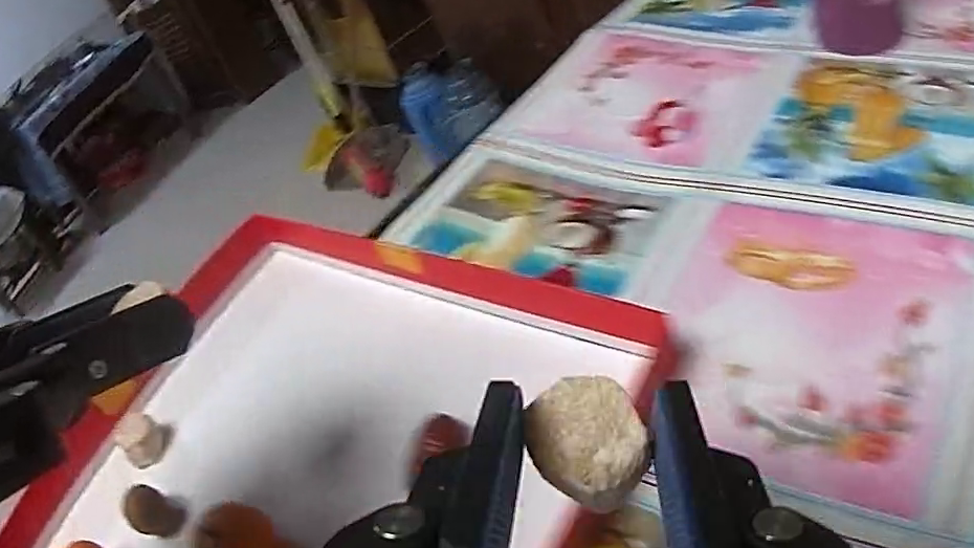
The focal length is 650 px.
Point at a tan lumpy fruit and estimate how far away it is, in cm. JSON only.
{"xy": [589, 456], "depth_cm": 11.7}
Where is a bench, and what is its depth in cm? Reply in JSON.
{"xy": [958, 307], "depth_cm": 21.6}
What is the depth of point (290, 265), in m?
0.34
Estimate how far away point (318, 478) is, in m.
0.23
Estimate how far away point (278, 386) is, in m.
0.28
